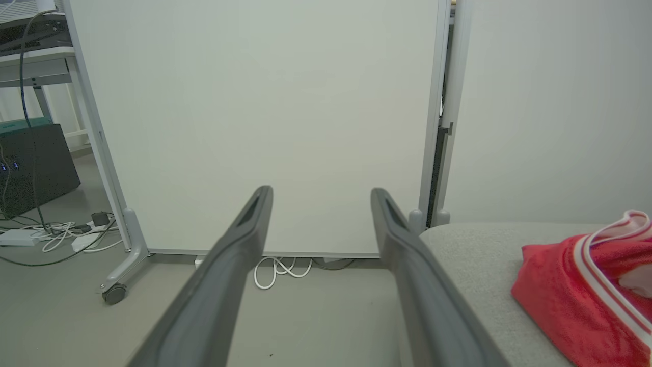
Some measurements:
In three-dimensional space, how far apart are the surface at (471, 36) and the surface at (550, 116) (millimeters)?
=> 295 mm
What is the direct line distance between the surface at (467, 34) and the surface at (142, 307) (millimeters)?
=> 1159 mm
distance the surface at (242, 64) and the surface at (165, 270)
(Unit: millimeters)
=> 764 mm
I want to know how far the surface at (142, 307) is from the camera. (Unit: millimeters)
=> 740 mm
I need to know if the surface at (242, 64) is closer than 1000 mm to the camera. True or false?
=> true
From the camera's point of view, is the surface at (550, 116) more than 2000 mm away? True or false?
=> false
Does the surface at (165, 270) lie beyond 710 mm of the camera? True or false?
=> true
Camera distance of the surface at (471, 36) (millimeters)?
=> 572 mm
